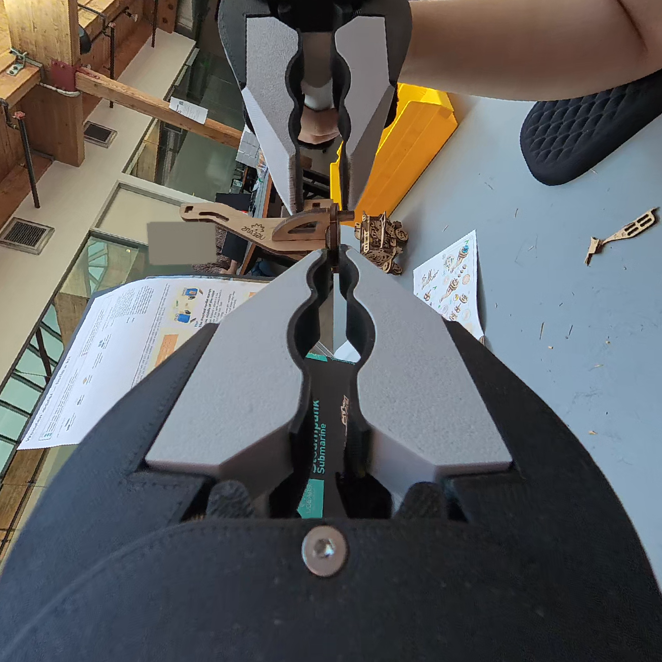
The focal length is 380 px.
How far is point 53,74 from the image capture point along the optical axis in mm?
3916

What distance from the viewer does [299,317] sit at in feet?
0.325

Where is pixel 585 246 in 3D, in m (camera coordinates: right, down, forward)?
(0.245, -0.083, 0.355)

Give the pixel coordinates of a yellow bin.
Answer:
[408,145]

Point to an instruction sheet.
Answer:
(452,278)

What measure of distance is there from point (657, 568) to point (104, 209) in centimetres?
580.1

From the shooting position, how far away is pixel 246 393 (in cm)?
8.0

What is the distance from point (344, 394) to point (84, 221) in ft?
17.458

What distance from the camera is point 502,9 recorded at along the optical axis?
0.258 metres

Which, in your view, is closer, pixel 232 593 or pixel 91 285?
pixel 232 593

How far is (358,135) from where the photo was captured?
157 mm

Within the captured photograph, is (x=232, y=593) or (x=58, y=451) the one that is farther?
(x=58, y=451)

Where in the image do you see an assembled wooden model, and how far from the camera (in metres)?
(381, 238), 0.637 metres

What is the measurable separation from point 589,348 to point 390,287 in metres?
0.315

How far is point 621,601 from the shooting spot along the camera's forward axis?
53mm

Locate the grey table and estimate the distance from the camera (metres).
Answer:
(620, 421), 0.308 metres

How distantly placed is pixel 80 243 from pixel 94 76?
6.267ft

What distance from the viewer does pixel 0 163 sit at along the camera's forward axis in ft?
13.791

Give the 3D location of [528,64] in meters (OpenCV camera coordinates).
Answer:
(0.155, -0.210, 0.273)

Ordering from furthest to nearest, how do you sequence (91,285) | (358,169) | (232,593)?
(91,285)
(358,169)
(232,593)

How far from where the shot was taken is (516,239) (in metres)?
0.436
